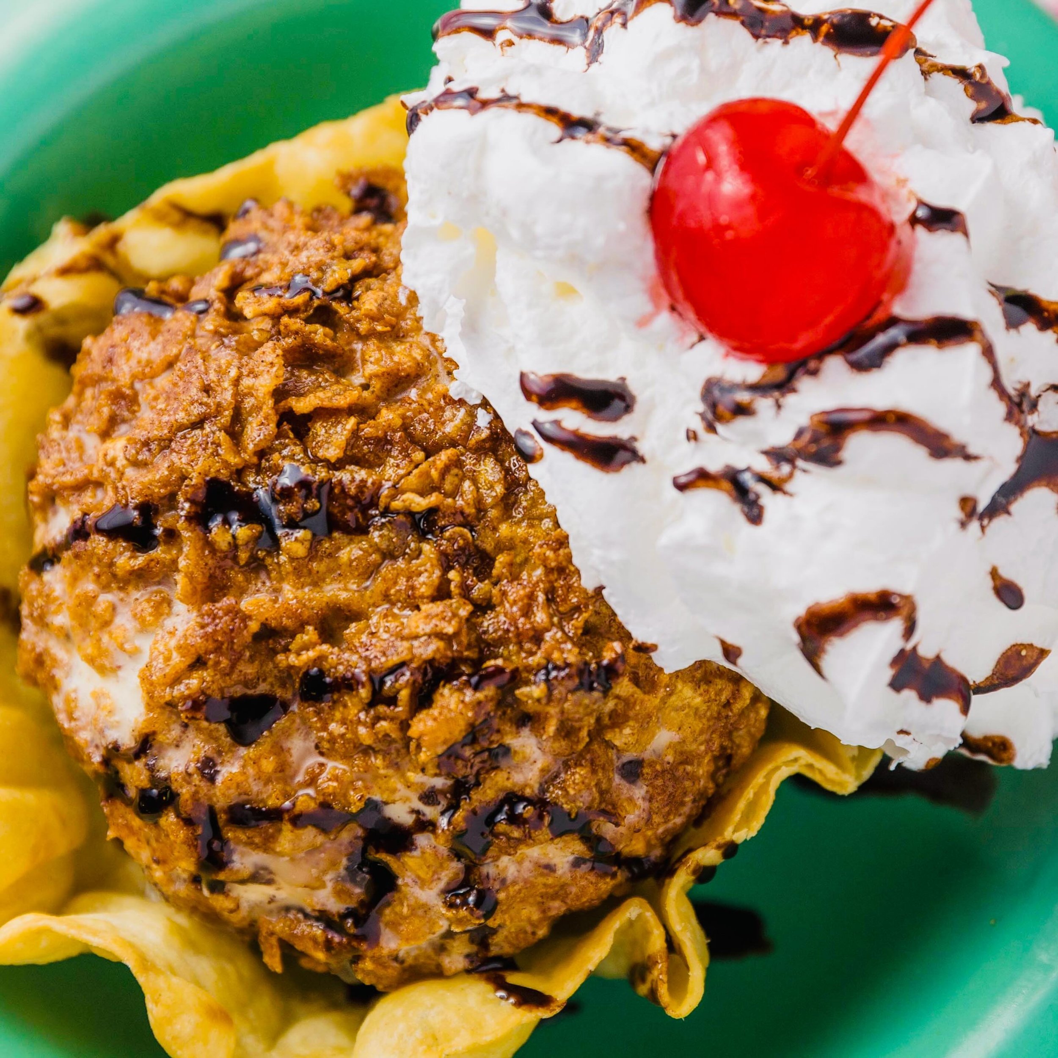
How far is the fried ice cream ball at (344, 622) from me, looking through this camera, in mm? 156
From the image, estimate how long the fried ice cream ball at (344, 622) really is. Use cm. 7.0
